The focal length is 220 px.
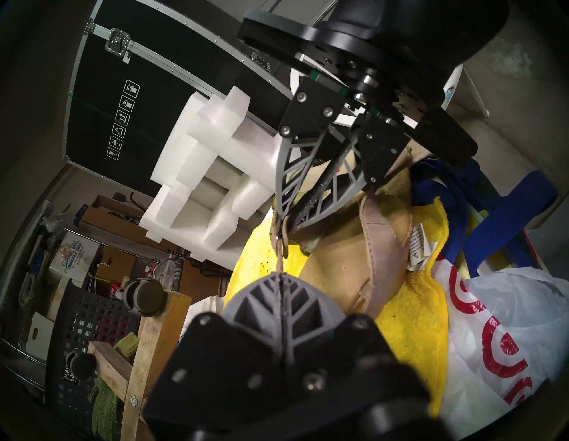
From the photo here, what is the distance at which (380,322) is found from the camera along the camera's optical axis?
0.530 ft

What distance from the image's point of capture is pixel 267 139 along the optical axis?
3.003 ft

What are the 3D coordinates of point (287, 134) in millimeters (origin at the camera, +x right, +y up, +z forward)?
(3, 46, 117)

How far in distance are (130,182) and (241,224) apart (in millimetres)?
773

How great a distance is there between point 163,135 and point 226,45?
53.7 centimetres

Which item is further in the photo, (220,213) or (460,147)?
(220,213)

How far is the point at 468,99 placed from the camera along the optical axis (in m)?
0.85

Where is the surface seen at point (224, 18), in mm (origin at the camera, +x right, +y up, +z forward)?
(-323, 1098, 1005)

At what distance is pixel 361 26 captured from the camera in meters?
0.07

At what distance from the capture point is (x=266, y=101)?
96.0 cm

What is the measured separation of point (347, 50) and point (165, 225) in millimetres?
1118

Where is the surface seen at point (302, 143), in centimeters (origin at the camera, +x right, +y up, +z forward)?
(1.1, 4.2, 12.1)

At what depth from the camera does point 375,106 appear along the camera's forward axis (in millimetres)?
108

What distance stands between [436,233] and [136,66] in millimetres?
1174

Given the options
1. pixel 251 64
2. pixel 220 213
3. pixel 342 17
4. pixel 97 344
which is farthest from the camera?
pixel 220 213

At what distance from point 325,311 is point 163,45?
43.39 inches

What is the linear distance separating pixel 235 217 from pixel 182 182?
290mm

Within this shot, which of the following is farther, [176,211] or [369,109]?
[176,211]

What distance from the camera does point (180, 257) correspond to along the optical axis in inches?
71.51

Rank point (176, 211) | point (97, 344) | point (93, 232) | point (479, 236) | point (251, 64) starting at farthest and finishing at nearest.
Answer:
point (93, 232), point (176, 211), point (251, 64), point (97, 344), point (479, 236)

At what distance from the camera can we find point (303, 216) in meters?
0.15

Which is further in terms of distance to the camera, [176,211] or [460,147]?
[176,211]

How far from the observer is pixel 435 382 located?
0.351ft
